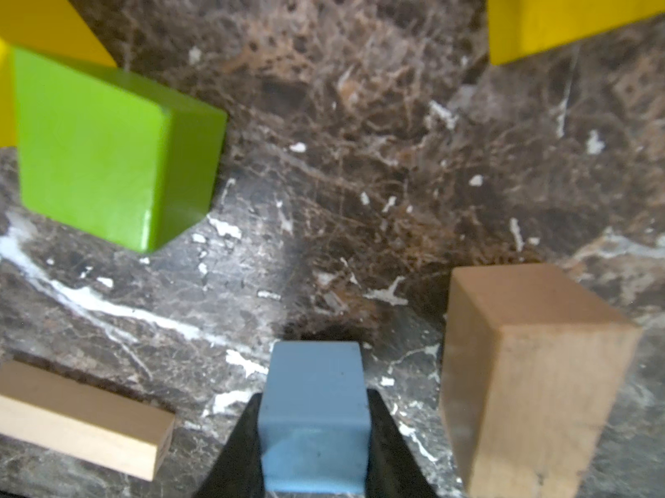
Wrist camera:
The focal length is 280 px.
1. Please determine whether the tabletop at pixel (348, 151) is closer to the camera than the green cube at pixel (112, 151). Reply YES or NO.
NO
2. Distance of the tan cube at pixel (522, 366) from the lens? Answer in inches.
2.7 in
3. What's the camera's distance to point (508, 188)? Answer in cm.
8.3 cm
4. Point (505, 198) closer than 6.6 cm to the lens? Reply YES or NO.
NO
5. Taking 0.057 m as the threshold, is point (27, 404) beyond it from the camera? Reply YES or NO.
YES
